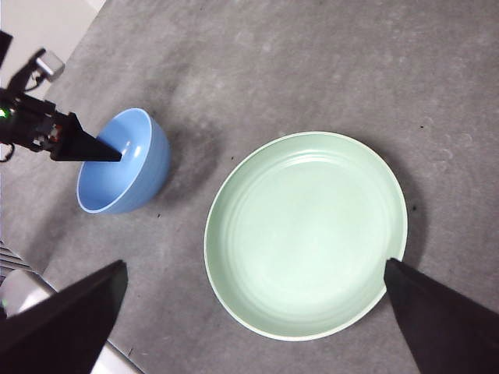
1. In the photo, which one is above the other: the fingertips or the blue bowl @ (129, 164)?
the blue bowl @ (129, 164)
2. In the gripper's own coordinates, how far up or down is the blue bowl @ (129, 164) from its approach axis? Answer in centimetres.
down: 7.7 centimeters
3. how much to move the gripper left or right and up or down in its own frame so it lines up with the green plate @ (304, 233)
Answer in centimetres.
right: 4.7 centimeters, down: 9.6 centimeters
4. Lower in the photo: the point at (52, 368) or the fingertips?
the point at (52, 368)
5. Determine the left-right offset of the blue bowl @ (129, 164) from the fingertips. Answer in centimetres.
left: 17.5 centimeters
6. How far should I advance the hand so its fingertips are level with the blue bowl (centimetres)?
about 36.0 centimeters
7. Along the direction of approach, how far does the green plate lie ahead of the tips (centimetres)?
about 20.1 centimeters
